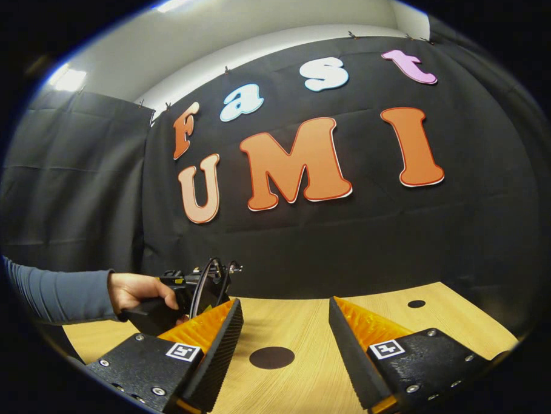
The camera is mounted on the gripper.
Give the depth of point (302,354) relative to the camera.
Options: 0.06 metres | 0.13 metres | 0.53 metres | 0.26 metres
0.26 metres
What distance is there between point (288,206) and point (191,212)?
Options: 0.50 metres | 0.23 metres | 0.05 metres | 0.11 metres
0.50 metres
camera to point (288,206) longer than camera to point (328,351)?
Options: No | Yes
Yes
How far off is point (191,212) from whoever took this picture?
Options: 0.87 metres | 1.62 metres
0.87 metres
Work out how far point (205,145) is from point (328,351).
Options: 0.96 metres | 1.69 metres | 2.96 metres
0.96 metres
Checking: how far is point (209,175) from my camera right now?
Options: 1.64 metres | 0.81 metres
0.81 metres
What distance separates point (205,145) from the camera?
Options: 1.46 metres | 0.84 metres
0.84 metres
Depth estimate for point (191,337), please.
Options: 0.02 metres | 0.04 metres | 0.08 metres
0.08 metres
